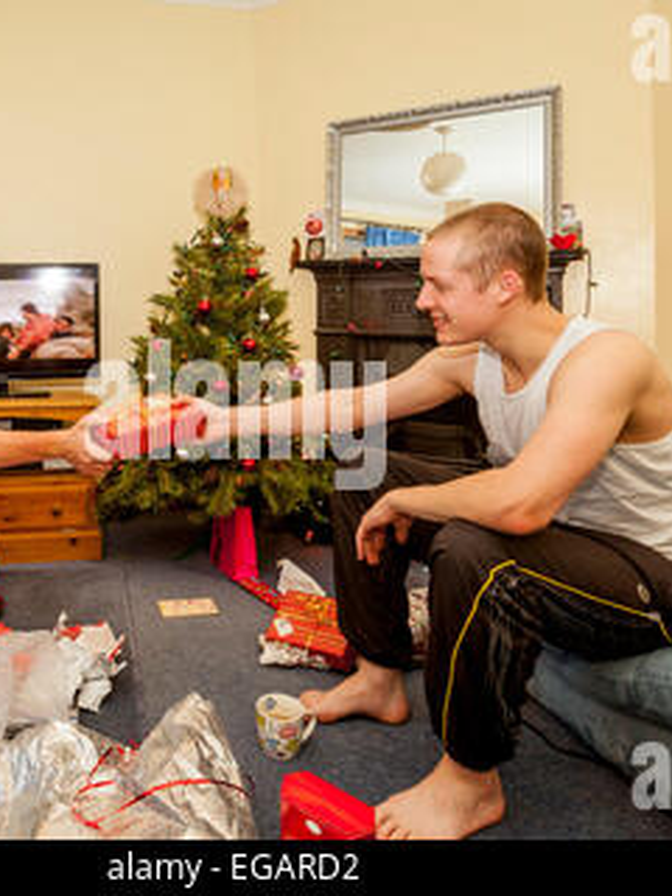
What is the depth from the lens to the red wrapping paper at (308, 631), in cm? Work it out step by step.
Opposite edges: (264, 638), (344, 638)
Physical size across the view ~ 23.2 cm
Size in the image = 344 - 264 = 80 px
Focal length ~ 720 px
Distance = focal length * physical size / size in the image = 720 * 23.2 / 80 = 208.8 cm
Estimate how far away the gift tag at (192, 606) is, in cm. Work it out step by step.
Opposite edges: (157, 610), (218, 607)
Physical size across the view ~ 21.5 cm
Size in the image = sqrt((218 - 157)**2 + (610 - 607)**2) = 61 px
Distance = focal length * physical size / size in the image = 720 * 21.5 / 61 = 253.8 cm
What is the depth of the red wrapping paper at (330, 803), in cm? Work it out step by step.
Opposite edges: (279, 808), (373, 808)
Physical size across the view ~ 16.6 cm
Size in the image = 373 - 279 = 94 px
Distance = focal length * physical size / size in the image = 720 * 16.6 / 94 = 127.1 cm
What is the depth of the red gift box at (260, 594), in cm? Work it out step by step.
Opposite edges: (236, 580), (277, 607)
Physical size across the view ~ 18.0 cm
Size in the image = sqrt((277 - 236)**2 + (607 - 580)**2) = 49 px
Distance = focal length * physical size / size in the image = 720 * 18.0 / 49 = 264.5 cm
